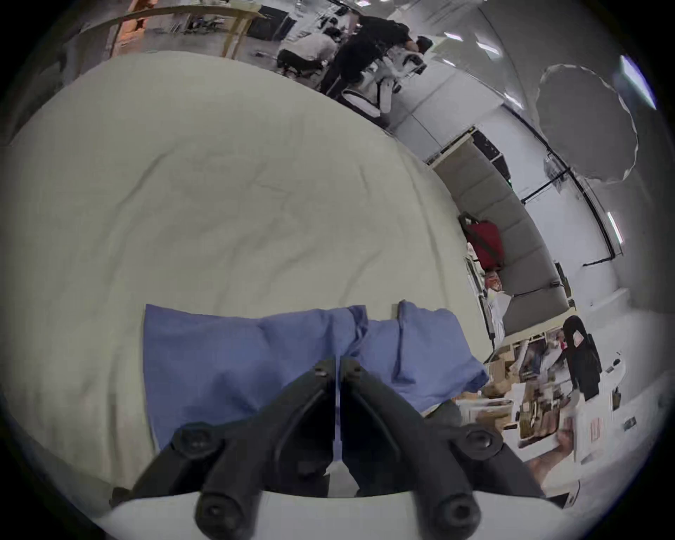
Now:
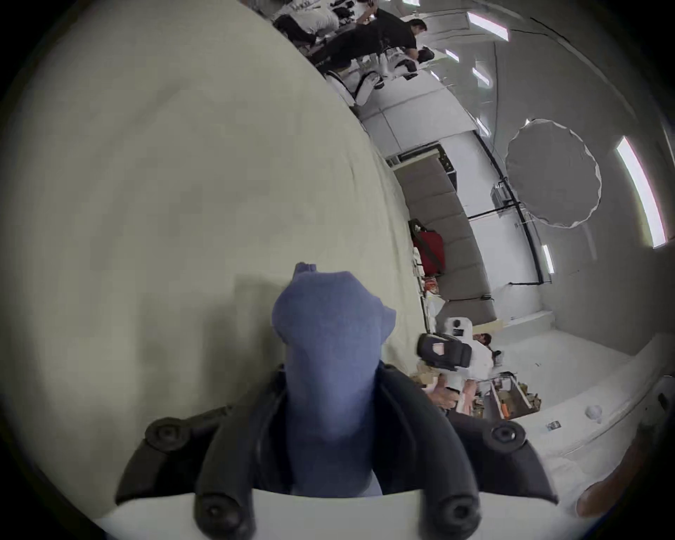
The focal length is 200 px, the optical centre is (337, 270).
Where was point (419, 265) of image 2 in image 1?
[475, 261]
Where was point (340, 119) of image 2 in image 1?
[348, 130]
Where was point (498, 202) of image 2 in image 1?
[553, 176]
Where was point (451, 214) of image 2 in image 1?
[500, 198]
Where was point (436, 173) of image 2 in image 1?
[474, 158]
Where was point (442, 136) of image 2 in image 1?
[475, 120]
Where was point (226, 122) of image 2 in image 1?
[205, 171]
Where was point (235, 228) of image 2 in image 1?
[208, 251]
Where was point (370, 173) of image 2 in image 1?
[394, 175]
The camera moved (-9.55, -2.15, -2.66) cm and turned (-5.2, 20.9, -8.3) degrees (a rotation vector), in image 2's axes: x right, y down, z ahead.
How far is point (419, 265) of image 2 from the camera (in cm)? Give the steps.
Match in image 1: (475, 261)
Lens distortion: too large to triangulate
Depth ≈ 93.6 cm
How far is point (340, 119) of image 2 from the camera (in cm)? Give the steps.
Match in image 1: (348, 130)
Lens distortion: too large to triangulate
Depth ≈ 52.7 cm
